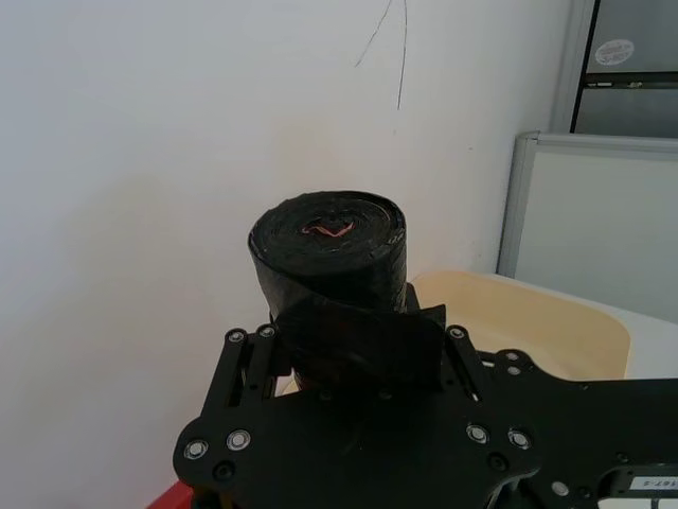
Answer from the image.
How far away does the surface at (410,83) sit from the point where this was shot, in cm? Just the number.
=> 49.6
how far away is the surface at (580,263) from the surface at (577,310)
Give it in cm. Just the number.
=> 52.7
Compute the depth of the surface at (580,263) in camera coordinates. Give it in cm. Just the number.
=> 97.4
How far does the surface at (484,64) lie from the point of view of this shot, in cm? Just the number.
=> 67.9
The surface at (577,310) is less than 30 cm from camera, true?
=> no
